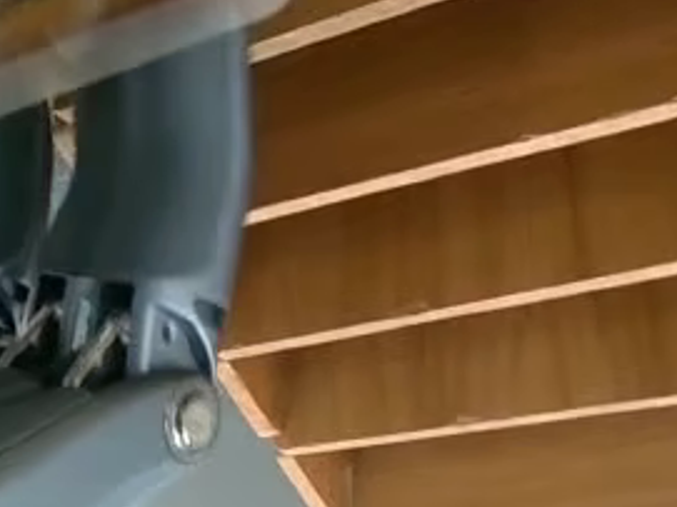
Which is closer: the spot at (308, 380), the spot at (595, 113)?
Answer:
spot at (595, 113)
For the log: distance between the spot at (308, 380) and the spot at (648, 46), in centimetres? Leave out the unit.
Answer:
8.1
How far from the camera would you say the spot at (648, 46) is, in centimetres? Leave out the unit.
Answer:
13.7
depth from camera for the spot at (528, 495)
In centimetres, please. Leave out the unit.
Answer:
19.2
